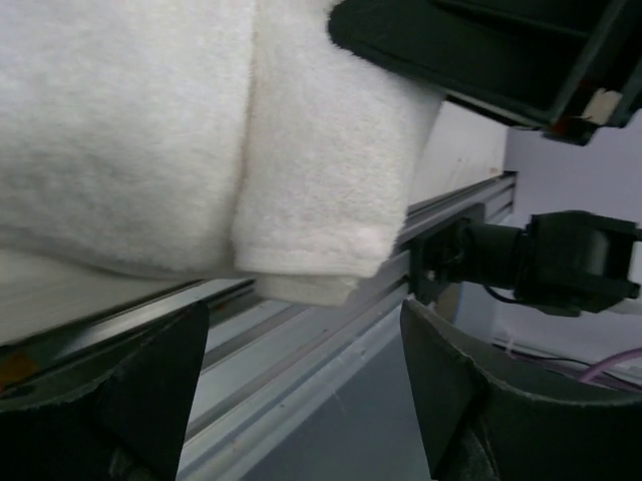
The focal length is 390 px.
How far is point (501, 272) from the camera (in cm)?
35.9
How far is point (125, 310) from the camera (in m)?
0.14
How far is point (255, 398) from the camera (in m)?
0.20
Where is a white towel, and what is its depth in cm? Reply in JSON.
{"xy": [339, 125], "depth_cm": 12.8}
